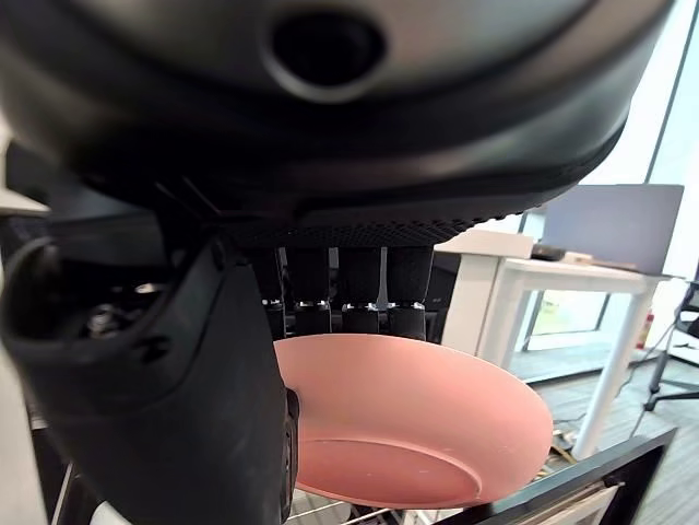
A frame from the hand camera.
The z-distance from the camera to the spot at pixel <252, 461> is 6.7 cm.
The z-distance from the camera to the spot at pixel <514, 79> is 4.8 cm.
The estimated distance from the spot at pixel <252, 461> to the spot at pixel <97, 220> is 5.2 cm.
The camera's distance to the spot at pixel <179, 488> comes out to 5.8 cm.
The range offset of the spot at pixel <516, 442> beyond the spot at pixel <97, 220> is 6.2 cm.
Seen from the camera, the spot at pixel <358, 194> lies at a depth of 6.1 cm.
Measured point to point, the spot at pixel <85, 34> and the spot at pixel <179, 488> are 6.9 cm apart.
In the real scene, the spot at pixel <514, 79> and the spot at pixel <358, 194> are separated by 2.9 cm, point to point.
